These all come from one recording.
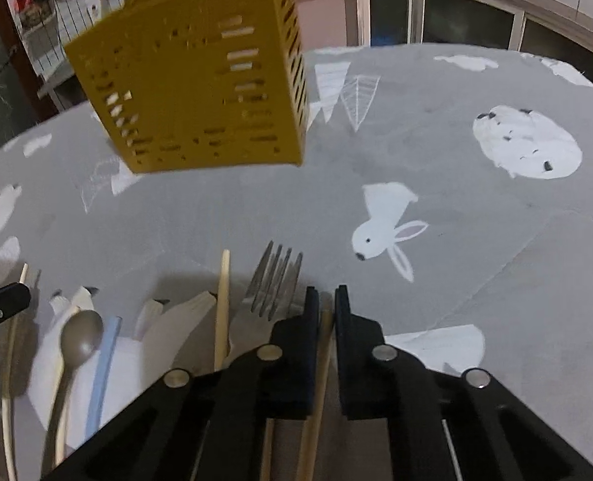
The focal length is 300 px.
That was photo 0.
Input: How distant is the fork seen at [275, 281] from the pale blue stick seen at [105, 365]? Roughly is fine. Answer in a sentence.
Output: That's roughly 114 mm.
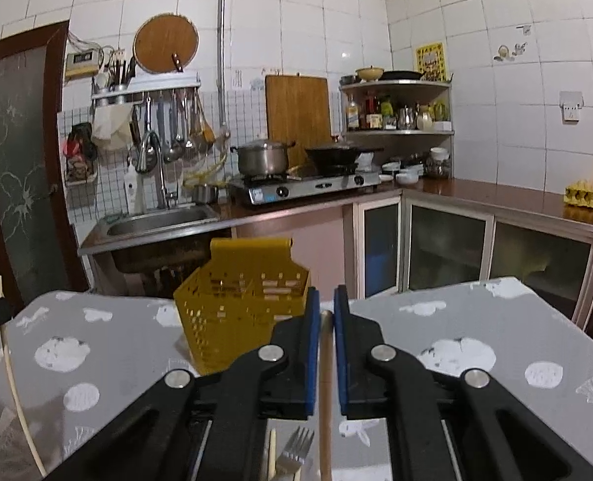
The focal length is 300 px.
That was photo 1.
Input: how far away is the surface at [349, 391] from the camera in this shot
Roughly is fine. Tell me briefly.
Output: Approximately 68 mm.
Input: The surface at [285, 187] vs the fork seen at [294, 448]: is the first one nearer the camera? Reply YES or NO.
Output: NO
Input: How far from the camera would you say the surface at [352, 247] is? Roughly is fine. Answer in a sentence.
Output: It's roughly 1478 mm from the lens.
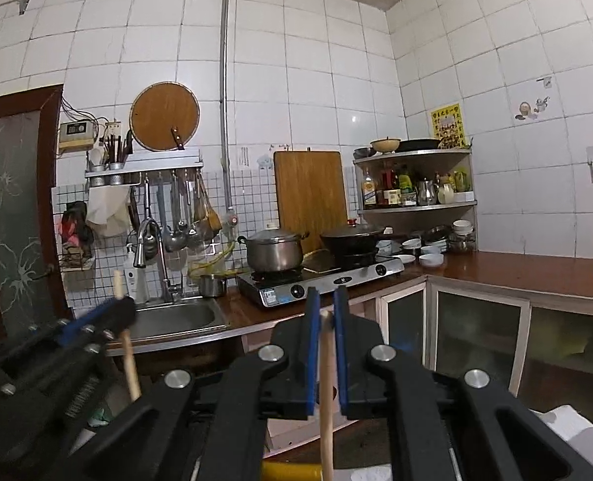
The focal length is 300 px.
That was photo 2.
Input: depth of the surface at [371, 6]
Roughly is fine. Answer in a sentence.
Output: It's about 1864 mm away.
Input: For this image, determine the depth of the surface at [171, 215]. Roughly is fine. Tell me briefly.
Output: Maybe 1369 mm.
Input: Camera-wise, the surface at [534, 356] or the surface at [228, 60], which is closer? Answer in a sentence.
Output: The surface at [534, 356] is closer to the camera.
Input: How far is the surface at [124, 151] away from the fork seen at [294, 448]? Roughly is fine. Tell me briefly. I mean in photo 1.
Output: Straight line: 1570 mm.
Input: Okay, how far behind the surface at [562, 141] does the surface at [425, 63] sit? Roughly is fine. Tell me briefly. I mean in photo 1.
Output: 658 mm behind.
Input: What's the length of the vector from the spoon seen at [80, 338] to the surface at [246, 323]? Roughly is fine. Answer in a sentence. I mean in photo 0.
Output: The distance is about 114 mm.
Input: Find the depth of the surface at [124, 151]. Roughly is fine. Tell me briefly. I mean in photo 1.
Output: Maybe 1359 mm.
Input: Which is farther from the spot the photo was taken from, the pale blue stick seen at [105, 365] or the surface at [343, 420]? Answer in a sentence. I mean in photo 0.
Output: The pale blue stick seen at [105, 365] is the farther one.
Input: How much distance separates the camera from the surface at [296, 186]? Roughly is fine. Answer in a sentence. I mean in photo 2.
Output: It's 1667 mm away.
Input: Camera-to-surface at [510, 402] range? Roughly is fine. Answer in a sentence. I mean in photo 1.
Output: The surface at [510, 402] sits about 49 mm away.
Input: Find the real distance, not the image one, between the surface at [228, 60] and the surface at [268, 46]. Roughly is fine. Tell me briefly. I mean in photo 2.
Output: Best guess: 279 mm.
